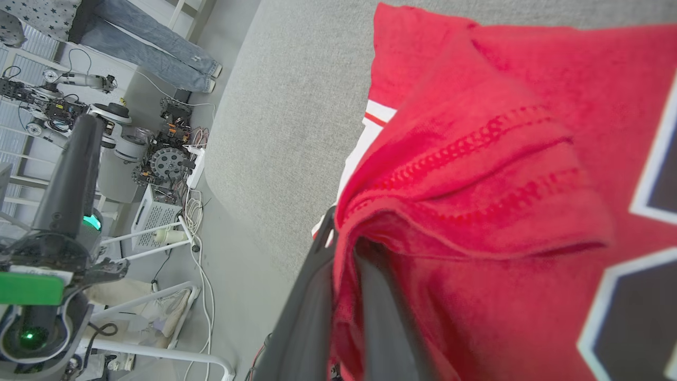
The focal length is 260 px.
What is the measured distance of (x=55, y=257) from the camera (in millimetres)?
169

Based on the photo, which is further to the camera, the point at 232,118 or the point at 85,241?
the point at 232,118

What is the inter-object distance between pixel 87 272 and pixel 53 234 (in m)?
0.04

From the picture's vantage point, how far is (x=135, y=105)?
178.6 centimetres

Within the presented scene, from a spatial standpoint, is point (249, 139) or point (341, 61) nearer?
point (341, 61)

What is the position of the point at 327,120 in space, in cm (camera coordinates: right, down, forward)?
(-0.8, -5.8, 21.5)

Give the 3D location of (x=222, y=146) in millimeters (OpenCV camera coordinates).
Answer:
(-167, -65, 377)

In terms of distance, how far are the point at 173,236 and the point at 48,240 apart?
166.7 centimetres

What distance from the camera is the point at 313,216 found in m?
0.21

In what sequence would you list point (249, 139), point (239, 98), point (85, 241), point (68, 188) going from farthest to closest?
point (239, 98), point (249, 139), point (85, 241), point (68, 188)

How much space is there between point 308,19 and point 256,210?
0.688 ft

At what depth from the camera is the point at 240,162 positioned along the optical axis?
32.3 cm

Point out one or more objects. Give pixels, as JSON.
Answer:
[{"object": "garment", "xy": [476, 159]}]

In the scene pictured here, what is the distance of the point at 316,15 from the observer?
25.7 cm

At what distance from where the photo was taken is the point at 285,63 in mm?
285

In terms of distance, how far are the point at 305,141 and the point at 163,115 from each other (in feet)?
6.75

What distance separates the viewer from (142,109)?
1.79 m

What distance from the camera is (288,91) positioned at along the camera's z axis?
0.27 metres
